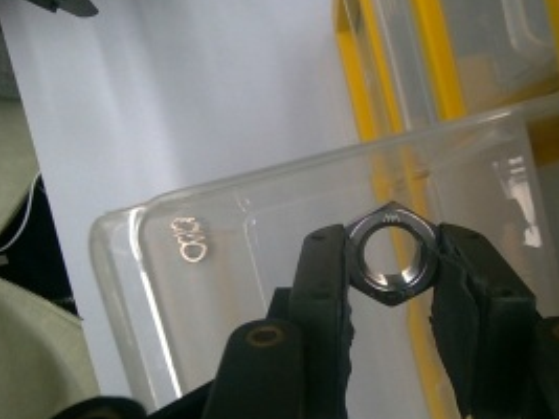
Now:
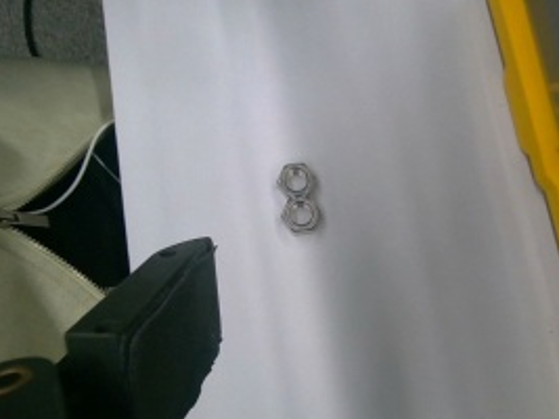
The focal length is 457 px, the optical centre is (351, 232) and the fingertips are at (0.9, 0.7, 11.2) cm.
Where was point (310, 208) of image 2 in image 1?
[199, 244]
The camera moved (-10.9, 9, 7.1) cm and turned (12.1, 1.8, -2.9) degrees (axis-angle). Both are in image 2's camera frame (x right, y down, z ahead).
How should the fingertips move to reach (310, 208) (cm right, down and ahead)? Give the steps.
In image 1: (199, 244)
Lens distortion: small
With the camera's turn undone = (199, 244) rotated by (-12.1, -1.8, 2.9) degrees = (176, 335)
Shift in x = 176 - 310 = -134 px
Pixels from centre = 176 - 351 = -175 px
Depth = (focal length × move right - pixels from centre × move ahead) / shift = (457 × (-10.9) - (-175) × 7.1) / (-134) = (-4981.3 - (-1242.5)) / (-134) = -3738.8 / (-134) = 27.9 cm
Right of the camera = (x - centre x) × depth / focal length = (310 - 351) × 27.9 / 457 = -2.5 cm
Down from the camera = (y - centre y) × depth / focal length = (208 - 232) × 27.9 / 457 = -1.5 cm
Offset = (right, down, depth) - fingertips = (-2.5, -1.5, 27.9) - (0.9, 0.7, 11.2) = (-3.4, -2.2, 16.7) cm
Is that point where the fingertips would close? no
